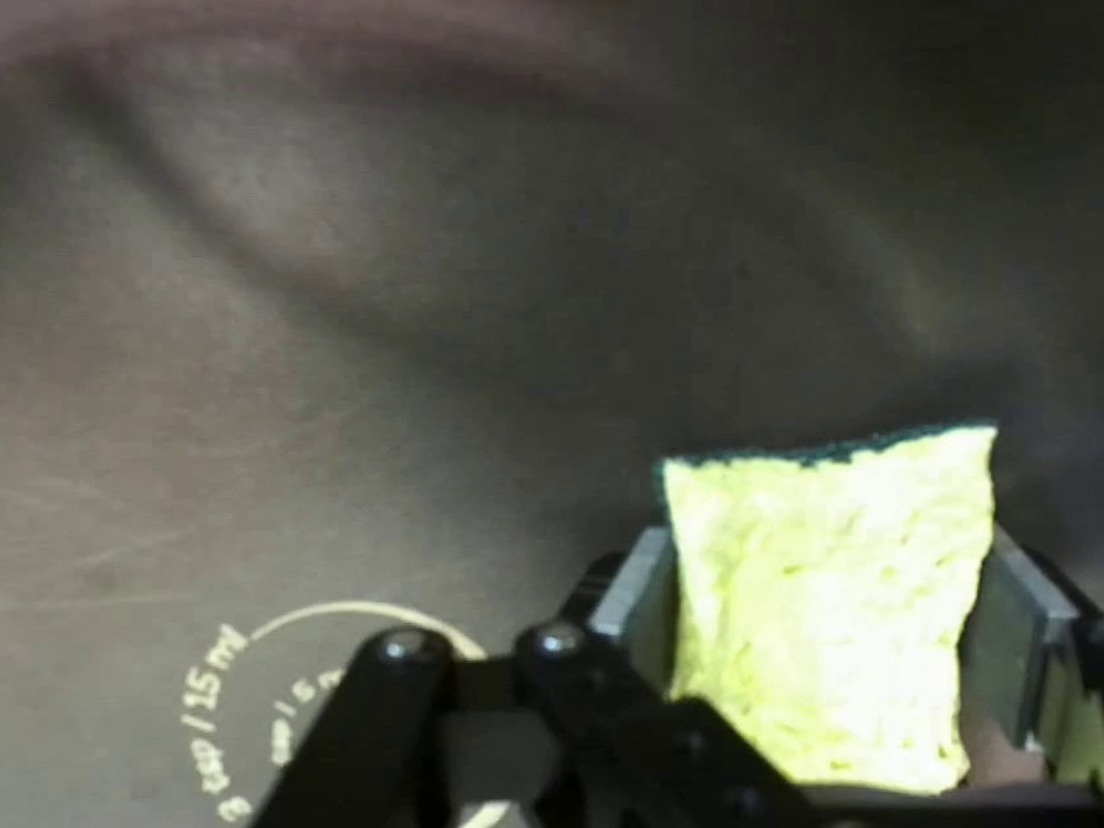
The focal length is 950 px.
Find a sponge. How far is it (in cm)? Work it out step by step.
Location: (829, 610)
Edges: (680, 609), (972, 609)
Apparent span = 972 - 680 = 292 px
Actual span: about 4.6 cm
Depth = focal length * actual span / apparent span = 950 * 4.6 / 292 = 15.0 cm
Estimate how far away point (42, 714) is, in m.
0.166
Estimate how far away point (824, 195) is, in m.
0.144
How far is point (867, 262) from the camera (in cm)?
14.9
